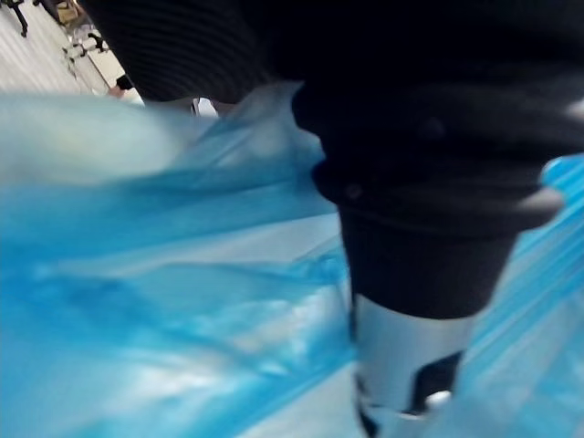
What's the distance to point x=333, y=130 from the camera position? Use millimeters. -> Seen from the camera, point x=333, y=130 lies at a depth of 60 mm.
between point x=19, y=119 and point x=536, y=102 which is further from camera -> From the camera's viewpoint, the farther of point x=19, y=119 and point x=536, y=102 is point x=19, y=119.
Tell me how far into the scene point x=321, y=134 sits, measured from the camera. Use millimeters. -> Measured from the camera, point x=321, y=134 is 63 mm away.
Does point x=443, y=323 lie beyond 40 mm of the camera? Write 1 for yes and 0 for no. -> 1
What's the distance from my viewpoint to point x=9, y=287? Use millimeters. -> The camera sees point x=9, y=287 at a depth of 142 mm.
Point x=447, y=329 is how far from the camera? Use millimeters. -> The distance between the camera and point x=447, y=329 comes out to 71 mm.
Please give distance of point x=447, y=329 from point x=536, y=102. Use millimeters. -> As the crow flies, point x=447, y=329 to point x=536, y=102 is 60 mm.
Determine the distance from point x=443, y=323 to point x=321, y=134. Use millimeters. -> From point x=443, y=323 to point x=321, y=134 it is 56 mm.
